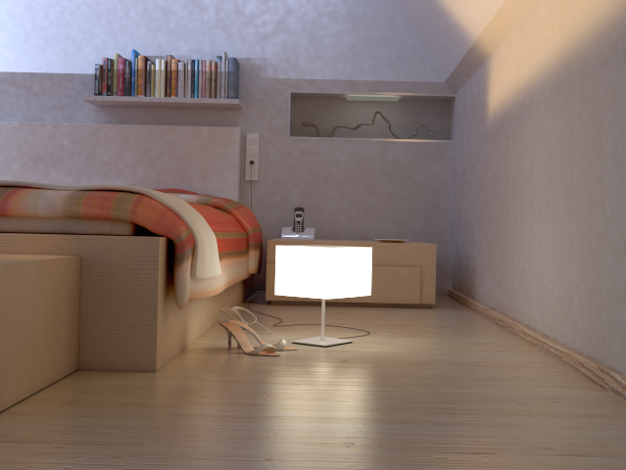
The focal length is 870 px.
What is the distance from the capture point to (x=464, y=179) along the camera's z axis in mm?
4842

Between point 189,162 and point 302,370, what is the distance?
120 inches

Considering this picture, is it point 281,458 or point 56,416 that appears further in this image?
point 56,416

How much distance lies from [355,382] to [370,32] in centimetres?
350

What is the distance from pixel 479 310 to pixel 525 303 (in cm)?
88

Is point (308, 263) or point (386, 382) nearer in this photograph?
point (386, 382)

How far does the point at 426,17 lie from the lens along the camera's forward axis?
455 centimetres

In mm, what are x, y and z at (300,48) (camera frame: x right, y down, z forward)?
(-78, -1147, 5334)

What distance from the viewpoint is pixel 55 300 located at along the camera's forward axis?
2.12 metres

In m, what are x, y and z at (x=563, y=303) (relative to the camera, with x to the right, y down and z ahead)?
(0.78, 0.21, 2.70)

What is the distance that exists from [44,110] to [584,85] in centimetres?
377

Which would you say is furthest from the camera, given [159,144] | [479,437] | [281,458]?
[159,144]

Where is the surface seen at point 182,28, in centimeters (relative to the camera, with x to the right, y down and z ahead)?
(-80, -127, 535)

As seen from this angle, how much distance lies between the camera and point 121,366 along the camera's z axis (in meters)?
2.32

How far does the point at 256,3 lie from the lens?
5337 mm

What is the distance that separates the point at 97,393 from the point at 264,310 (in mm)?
2075

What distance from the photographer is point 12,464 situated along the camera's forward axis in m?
1.41

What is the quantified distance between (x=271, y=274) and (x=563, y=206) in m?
1.97

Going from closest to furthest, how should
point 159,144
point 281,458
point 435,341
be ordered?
point 281,458, point 435,341, point 159,144

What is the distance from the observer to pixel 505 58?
12.3 ft

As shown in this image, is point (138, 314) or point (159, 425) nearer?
point (159, 425)

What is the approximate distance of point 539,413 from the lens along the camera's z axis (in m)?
1.88

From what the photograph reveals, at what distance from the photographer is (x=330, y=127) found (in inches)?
222
